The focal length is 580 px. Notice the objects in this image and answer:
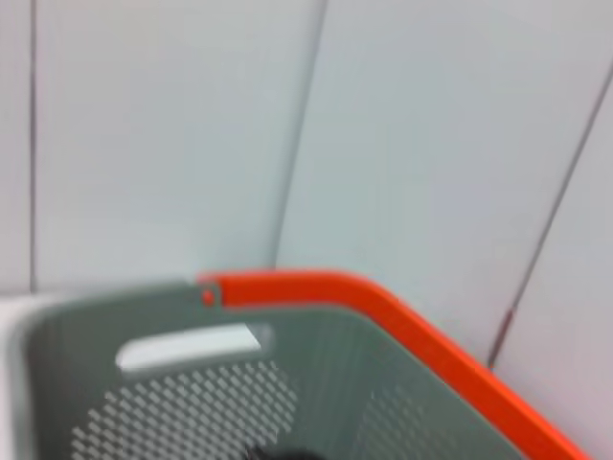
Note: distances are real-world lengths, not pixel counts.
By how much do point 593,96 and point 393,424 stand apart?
26.5 cm

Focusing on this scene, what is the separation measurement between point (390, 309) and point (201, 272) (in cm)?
38.0

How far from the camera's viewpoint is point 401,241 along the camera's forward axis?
548 mm

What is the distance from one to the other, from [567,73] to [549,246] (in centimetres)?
11.7

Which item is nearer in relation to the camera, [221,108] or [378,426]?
[378,426]

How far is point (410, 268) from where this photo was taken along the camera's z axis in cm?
54.0

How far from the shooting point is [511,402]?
34.6cm

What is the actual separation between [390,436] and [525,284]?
15.0 cm

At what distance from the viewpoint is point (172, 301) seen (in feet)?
1.217

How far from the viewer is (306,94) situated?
0.692m

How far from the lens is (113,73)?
0.575m

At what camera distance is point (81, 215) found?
63.1cm

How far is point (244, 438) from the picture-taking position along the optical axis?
0.468 meters

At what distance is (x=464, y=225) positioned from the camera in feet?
1.561

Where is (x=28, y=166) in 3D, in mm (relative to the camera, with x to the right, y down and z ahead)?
(-280, -66, 578)

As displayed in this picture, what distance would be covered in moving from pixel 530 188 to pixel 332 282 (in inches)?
6.18

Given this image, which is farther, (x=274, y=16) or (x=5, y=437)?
(x=274, y=16)

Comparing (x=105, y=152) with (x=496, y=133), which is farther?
(x=105, y=152)

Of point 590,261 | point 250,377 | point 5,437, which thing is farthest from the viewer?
point 250,377

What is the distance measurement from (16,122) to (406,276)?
395 millimetres

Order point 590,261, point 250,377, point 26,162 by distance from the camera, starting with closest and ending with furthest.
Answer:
point 590,261, point 250,377, point 26,162

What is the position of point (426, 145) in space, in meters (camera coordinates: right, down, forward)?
(0.100, -0.078, 0.510)

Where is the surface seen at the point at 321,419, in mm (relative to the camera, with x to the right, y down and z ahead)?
(8, 156, 490)
